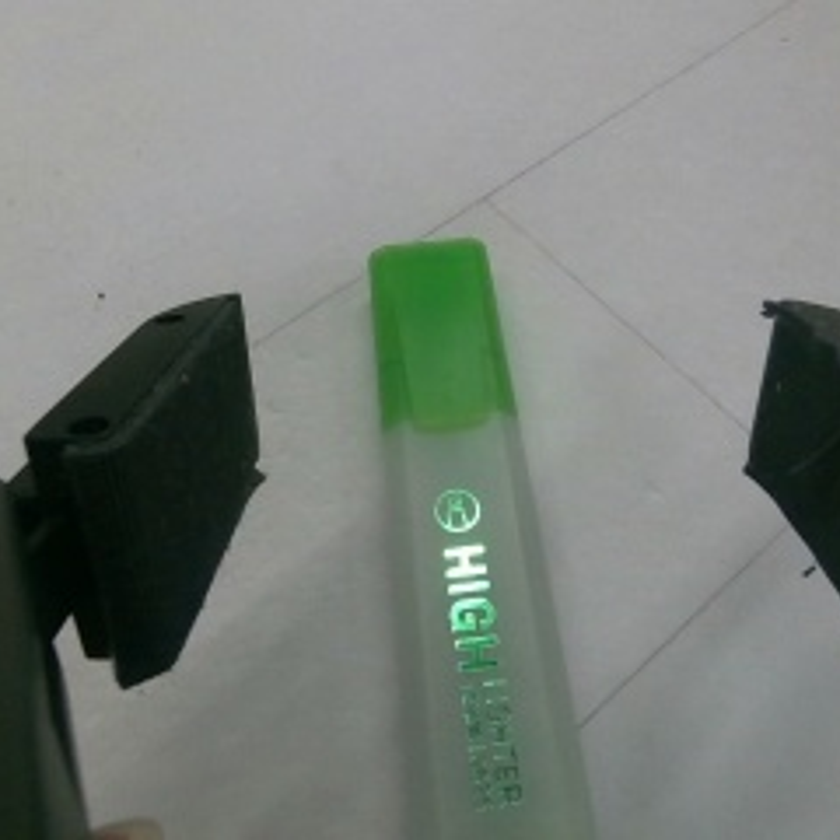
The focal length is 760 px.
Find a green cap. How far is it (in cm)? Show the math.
Pixel: (435, 323)
Edges: (375, 342), (497, 330)
Apparent span = √((497 − 375)² + (342 − 330)²) = 123 px
Actual span ≈ 2.3 cm
Distance = focal length × actual span / apparent span = 760 × 2.3 / 123 = 14.2 cm
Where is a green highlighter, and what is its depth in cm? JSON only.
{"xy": [495, 715], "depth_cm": 11.0}
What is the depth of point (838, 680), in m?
0.12
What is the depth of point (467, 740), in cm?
10.9
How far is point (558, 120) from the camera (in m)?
0.19
